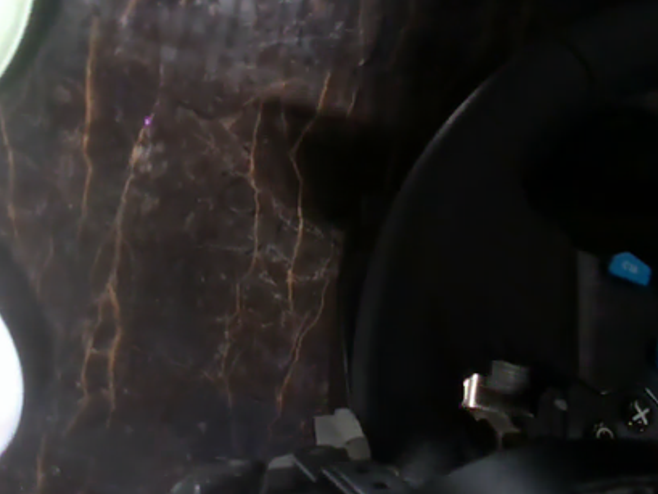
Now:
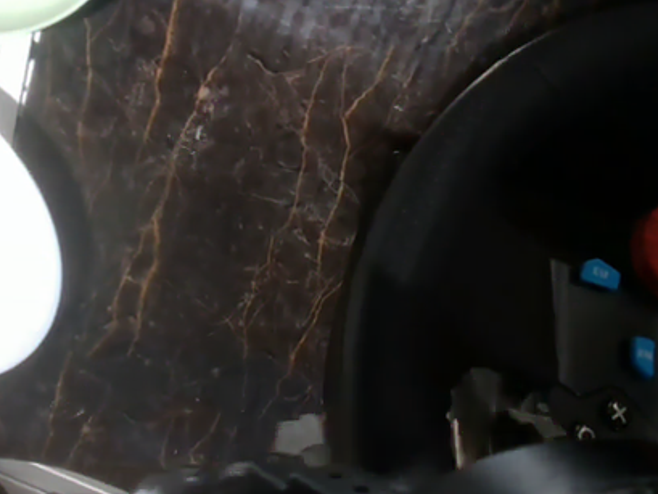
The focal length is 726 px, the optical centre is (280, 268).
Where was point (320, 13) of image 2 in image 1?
[247, 53]
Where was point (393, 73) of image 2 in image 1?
[334, 101]
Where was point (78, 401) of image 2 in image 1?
[61, 480]
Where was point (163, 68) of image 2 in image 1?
[88, 135]
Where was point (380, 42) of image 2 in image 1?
[315, 72]
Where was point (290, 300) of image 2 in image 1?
[266, 342]
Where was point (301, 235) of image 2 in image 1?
[268, 278]
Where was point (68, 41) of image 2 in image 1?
out of view
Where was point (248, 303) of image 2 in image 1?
[224, 353]
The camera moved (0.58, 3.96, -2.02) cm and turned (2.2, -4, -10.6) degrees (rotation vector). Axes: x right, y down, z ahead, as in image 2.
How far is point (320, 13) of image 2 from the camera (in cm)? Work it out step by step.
In image 1: (247, 53)
Lens distortion: small
Without the rotation = (247, 53) rotated by (-2.2, 4, 10.6) degrees = (335, 85)
Shift in y = 85 - 13 = 72 px
Pixels from centre = 85 - 268 = -183 px
Depth = (focal length · move down - pixels from centre · move ahead) / shift = (726 · 3.96 - (-183) · (-2.02)) / 72 = (2874.96 - 369.66) / 72 = 2505.3 / 72 = 34.8 cm
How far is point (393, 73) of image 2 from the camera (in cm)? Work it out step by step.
In image 1: (334, 101)
Lens distortion: small
Without the rotation = (334, 101) rotated by (-2.2, 4, 10.6) degrees = (412, 146)
Shift in y = 146 - 73 = 73 px
Pixels from centre = 146 - 268 = -122 px
Depth = (focal length · move down - pixels from centre · move ahead) / shift = (726 · 3.96 - (-122) · (-2.02)) / 73 = (2874.96 - 246.44) / 73 = 2628.52 / 73 = 36.0 cm
